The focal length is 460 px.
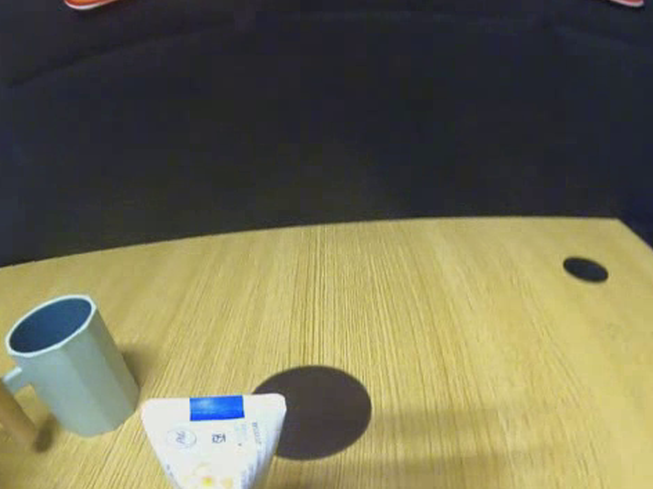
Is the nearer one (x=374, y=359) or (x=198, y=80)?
(x=374, y=359)

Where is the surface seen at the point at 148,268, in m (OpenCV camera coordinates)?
(-0.223, 0.030, 0.528)

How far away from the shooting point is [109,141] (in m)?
0.499

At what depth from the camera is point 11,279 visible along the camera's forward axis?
22.65 inches

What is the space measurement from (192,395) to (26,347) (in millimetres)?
138

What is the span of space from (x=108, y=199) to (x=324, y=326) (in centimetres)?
37.4

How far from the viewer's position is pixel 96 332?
0.870 feet

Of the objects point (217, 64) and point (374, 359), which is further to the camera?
point (217, 64)

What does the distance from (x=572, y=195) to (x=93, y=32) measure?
0.596 m

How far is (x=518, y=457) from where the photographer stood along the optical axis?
23.2 cm

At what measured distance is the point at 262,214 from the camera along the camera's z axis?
57.2 centimetres

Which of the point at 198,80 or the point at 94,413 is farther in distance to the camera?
the point at 198,80

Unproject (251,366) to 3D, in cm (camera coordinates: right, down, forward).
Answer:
(-5.9, 11.0, 33.7)

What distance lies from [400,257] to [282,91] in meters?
0.237

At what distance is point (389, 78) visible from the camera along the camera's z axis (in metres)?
0.440

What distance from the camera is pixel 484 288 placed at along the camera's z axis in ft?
1.348

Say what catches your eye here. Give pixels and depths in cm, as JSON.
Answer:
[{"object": "toothpaste tube", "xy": [212, 449], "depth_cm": 12.7}]

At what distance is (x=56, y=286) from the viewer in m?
0.528
